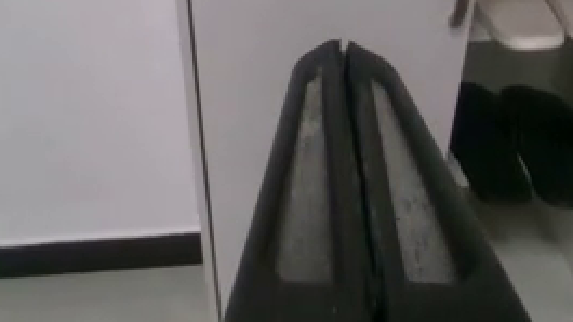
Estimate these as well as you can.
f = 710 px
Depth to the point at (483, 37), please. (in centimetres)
69.3 centimetres
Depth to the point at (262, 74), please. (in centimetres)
59.9 centimetres
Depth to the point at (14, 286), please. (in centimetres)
115.1 centimetres
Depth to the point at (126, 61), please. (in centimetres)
91.6 centimetres
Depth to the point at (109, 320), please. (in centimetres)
111.1 centimetres
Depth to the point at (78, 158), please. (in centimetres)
102.2 centimetres
